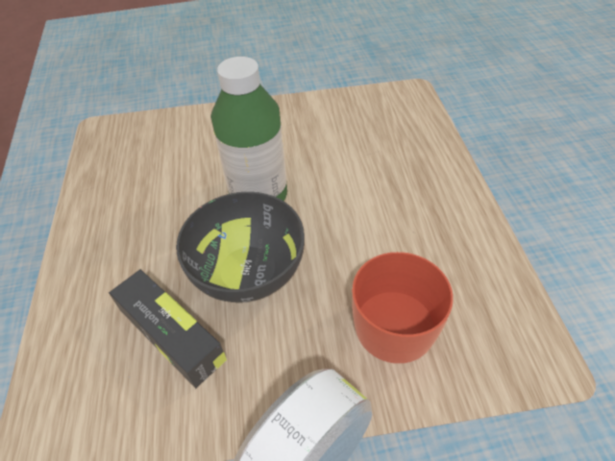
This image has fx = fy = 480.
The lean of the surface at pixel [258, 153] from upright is 0°.
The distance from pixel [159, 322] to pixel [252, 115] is 6.5 inches.
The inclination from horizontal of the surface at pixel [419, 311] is 1°.
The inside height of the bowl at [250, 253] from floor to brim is 1.6 inches.
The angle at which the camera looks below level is 50°.
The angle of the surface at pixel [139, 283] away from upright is 90°.
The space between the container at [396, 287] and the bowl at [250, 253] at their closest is 1.8 inches.
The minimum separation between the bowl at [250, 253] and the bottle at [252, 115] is 0.6 inches.
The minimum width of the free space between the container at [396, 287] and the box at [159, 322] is 3.7 inches.
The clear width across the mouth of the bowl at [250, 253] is 3.7 inches.
